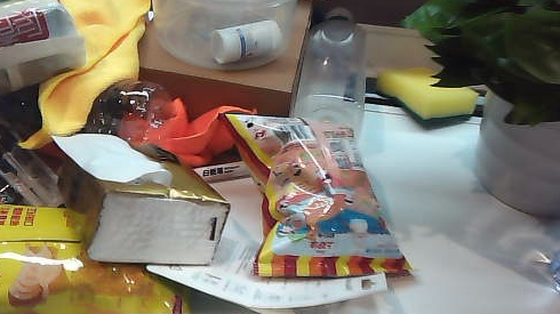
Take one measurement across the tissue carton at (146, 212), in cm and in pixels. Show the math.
True span ≈ 10.7 cm
Endpoints: (82, 212), (227, 214)
Span in the image = √((227 − 82)² + (214 − 212)²) = 145 px
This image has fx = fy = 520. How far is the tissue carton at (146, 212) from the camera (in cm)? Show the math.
Depth = focal length × true span ÷ span in the image = 520 × 10.7 ÷ 145 = 38.4 cm
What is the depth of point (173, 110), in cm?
50.6
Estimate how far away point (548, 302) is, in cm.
43.5
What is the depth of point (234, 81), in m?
0.50
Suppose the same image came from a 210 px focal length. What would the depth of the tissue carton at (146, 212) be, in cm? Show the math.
Depth = focal length × true span ÷ span in the image = 210 × 10.7 ÷ 145 = 15.5 cm
